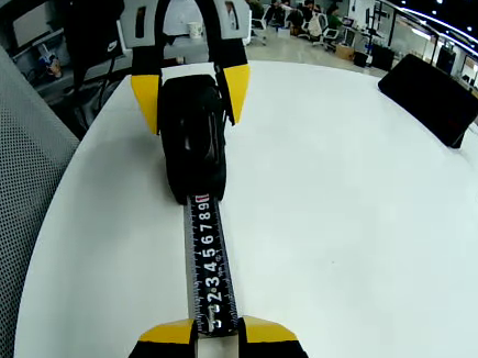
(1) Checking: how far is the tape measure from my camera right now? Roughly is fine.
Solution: 5 in.
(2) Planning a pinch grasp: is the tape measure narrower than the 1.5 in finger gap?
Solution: Yes.
